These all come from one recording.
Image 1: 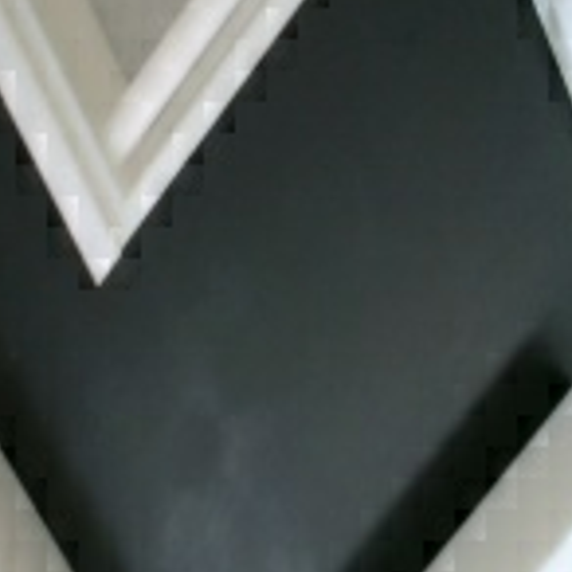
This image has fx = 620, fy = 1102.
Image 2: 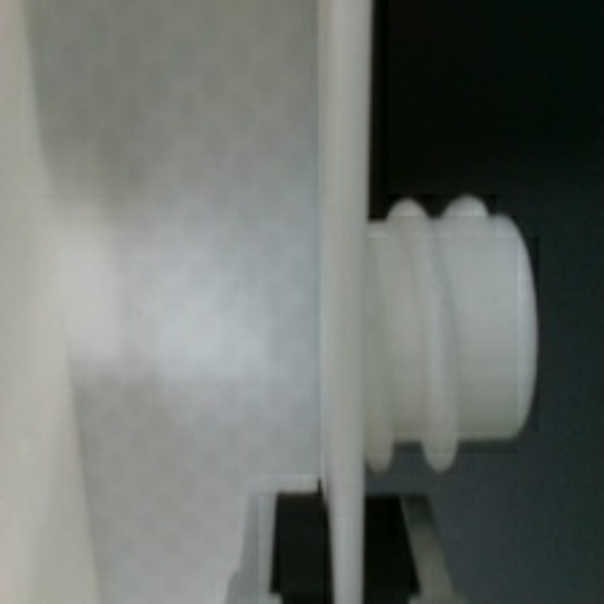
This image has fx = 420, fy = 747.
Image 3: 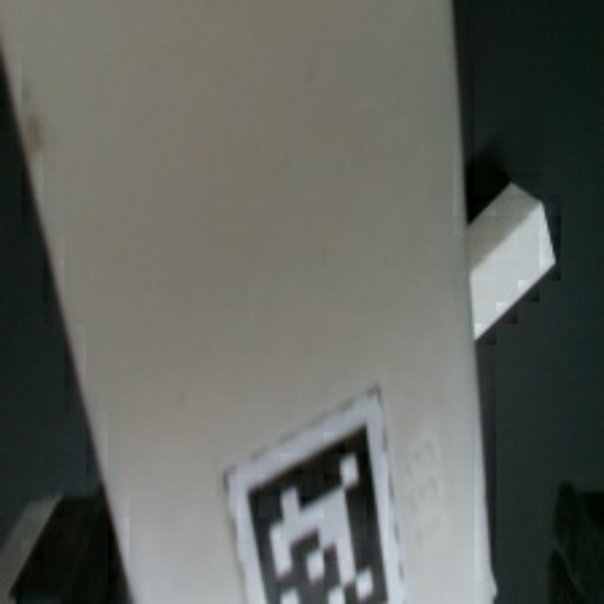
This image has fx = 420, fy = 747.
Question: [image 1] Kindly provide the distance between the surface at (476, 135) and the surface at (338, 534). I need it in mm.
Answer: approx 85 millimetres

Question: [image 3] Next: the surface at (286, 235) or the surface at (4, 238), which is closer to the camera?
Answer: Should be the surface at (286, 235).

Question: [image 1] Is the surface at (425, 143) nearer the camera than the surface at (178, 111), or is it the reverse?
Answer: The surface at (178, 111), it seems.

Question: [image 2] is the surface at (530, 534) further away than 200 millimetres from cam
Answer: no

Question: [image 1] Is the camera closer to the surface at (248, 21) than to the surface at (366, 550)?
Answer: yes

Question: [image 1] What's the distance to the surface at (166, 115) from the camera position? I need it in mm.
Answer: That's 129 millimetres.

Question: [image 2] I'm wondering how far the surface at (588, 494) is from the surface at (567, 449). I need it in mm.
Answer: I'd say 14 millimetres.

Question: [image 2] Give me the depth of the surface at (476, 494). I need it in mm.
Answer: It's about 142 millimetres away.

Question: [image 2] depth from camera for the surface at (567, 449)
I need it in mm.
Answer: It's about 140 millimetres away.

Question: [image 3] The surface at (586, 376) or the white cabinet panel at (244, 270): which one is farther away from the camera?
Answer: My answer is the surface at (586, 376).

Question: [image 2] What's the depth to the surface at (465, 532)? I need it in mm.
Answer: Somewhere near 145 millimetres.

